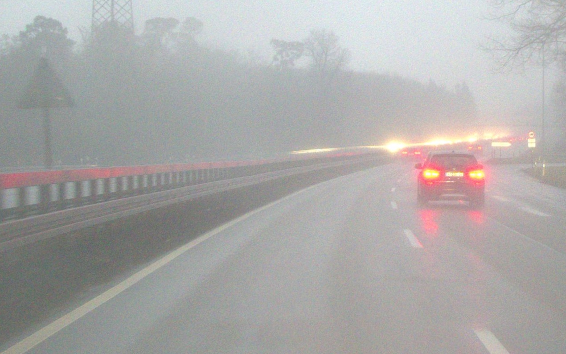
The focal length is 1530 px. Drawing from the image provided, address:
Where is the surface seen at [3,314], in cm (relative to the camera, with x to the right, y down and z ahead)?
(-254, 124, 1393)

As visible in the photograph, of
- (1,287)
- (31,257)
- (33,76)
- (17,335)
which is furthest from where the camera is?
(33,76)

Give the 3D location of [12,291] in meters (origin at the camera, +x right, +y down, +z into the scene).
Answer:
(-2.70, 1.14, 15.34)

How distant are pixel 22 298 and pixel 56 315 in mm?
1216

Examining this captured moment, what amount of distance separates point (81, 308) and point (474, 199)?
2842 centimetres

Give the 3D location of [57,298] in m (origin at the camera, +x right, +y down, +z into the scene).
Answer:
(-2.25, 1.20, 15.34)

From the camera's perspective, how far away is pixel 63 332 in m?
12.9

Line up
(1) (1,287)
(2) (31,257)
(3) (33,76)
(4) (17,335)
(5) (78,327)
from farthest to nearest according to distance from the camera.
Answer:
(3) (33,76) > (2) (31,257) > (1) (1,287) > (5) (78,327) > (4) (17,335)

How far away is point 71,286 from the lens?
54.8 ft

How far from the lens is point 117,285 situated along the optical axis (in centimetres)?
1754

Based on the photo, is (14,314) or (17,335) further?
(14,314)

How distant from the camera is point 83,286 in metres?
17.0

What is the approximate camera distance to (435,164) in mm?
42760

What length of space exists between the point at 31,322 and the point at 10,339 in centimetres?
148

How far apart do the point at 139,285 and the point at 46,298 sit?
214 cm

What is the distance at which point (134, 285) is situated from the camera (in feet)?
57.6

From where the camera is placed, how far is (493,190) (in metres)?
42.5

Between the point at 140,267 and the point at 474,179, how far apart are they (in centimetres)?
2425

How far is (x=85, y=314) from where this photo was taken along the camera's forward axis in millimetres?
14229

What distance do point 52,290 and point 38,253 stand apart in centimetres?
285

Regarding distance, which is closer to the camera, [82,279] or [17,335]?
[17,335]

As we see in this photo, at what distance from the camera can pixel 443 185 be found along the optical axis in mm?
42566

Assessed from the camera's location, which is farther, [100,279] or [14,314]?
[100,279]
